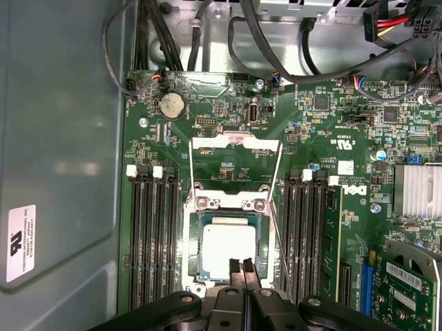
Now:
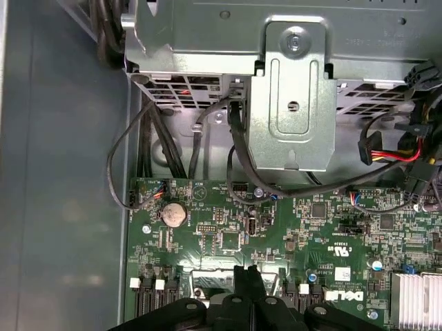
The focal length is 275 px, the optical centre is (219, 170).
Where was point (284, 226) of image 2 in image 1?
[285, 118]
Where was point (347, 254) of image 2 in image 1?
[350, 148]
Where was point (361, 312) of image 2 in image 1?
[364, 206]
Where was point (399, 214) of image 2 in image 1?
[403, 107]
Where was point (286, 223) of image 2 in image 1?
[288, 116]
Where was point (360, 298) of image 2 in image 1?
[364, 193]
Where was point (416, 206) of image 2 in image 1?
[420, 98]
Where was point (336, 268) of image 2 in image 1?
[339, 162]
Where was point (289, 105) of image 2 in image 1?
out of view
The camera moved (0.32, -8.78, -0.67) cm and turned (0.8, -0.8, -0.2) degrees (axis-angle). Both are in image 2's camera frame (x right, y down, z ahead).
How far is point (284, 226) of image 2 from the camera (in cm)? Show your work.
Match in image 1: (285, 118)
Lens distortion: small
With the camera's turn undone = (285, 118) rotated by (-0.8, 0.8, 0.2) degrees = (289, 122)
Shift in y = 122 - 226 = -104 px
Pixels from centre = 122 - 170 = -48 px
Depth = (focal length × move down - pixels from centre × move ahead) / shift = (275 × (-8.78) - (-48) × (-0.67)) / (-104) = (-2414.5 - 32.16) / (-104) = -2446.66 / (-104) = 23.5 cm
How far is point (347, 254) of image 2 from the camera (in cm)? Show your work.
Match in image 1: (350, 148)
Lens distortion: small
With the camera's turn undone = (350, 148) rotated by (-0.8, 0.8, 0.2) degrees = (355, 152)
Shift in y = 152 - 254 = -102 px
Pixels from centre = 152 - 170 = -18 px
Depth = (focal length × move down - pixels from centre × move ahead) / shift = (275 × (-8.78) - (-18) × (-0.67)) / (-102) = (-2414.5 - 12.06) / (-102) = -2426.56 / (-102) = 23.8 cm
